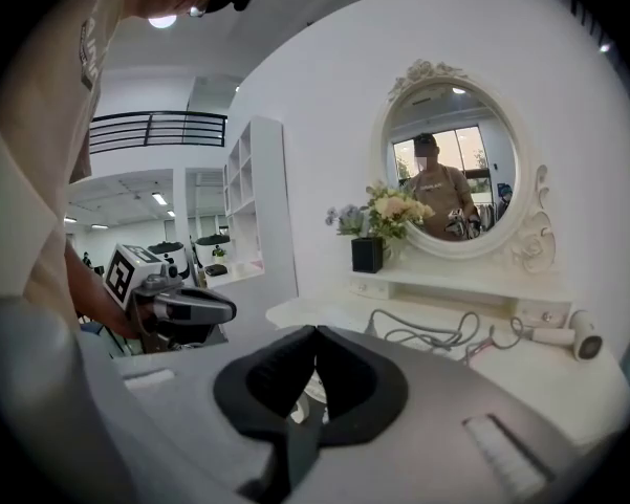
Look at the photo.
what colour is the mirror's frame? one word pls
White
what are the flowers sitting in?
A dark, square-sided pot
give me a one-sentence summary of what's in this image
A wide-angle view past a gripper's dark jaws shows a white vanity table with an ornate mirror, a pot of flowers and a hair dryer with its cord, with a person holding another device at the left.
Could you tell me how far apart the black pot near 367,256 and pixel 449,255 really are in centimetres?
I'd say 27.7 cm.
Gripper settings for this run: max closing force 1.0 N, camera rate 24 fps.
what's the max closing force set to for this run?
The max closing force is set to 1.0 N.
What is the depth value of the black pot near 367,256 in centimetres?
Depth: 53.8 cm.
